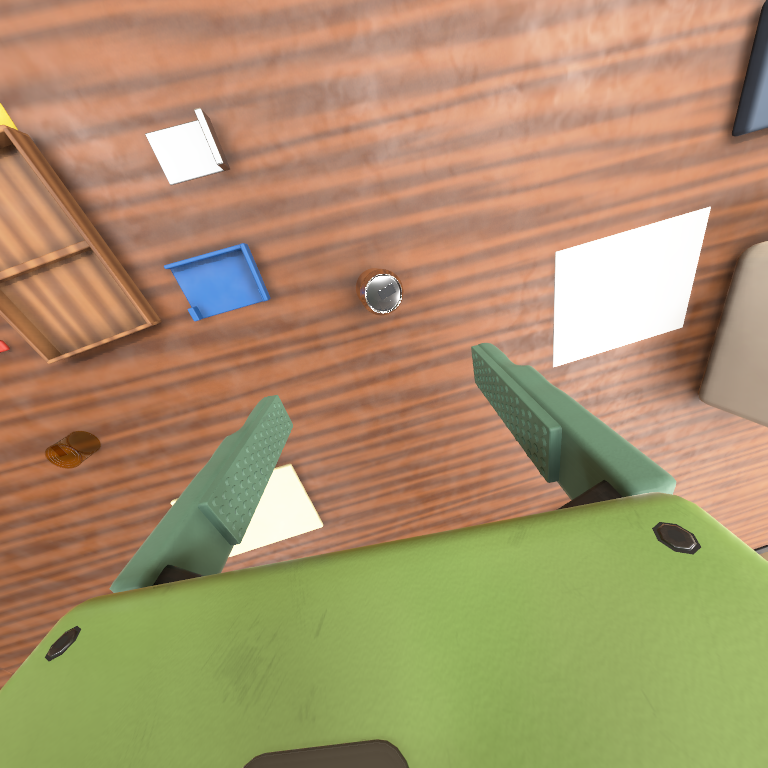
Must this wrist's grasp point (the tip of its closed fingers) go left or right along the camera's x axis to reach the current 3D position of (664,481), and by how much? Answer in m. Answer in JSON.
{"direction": "right", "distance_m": 0.061}

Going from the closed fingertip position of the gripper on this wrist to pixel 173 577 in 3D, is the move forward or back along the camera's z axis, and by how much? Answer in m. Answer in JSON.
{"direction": "back", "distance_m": 0.079}

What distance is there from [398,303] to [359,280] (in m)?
0.087

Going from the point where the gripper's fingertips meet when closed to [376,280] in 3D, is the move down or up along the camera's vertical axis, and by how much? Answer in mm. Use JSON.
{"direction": "up", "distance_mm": 149}

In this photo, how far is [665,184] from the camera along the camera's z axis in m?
0.505

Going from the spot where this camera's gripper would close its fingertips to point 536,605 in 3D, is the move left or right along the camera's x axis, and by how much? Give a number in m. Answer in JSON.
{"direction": "right", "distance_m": 0.023}

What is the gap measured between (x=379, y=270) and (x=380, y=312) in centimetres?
5.8

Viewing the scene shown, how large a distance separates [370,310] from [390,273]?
0.194 feet

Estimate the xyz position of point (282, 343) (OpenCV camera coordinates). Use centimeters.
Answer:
(-19.3, -7.7, 51.1)

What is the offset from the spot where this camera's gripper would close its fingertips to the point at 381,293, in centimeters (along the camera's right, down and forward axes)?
(0.0, -13.3, 24.1)

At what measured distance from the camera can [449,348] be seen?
0.570 meters

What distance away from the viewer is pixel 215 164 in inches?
15.42

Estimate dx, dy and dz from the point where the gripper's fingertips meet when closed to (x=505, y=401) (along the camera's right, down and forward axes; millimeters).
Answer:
(50, 4, -43)

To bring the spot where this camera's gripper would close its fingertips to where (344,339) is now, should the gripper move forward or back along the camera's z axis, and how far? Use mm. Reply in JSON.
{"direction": "forward", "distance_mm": 381}

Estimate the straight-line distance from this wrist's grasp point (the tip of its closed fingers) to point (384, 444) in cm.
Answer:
51.7

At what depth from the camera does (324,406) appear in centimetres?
57.8

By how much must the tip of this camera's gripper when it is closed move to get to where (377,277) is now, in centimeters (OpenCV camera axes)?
(-0.5, -15.2, 23.3)

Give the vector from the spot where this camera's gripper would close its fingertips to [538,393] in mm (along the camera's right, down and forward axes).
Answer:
(55, 1, -58)

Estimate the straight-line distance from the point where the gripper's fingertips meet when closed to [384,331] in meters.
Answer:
0.401

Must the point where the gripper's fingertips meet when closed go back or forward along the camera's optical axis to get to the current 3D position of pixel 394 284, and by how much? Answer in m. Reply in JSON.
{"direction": "forward", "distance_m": 0.240}
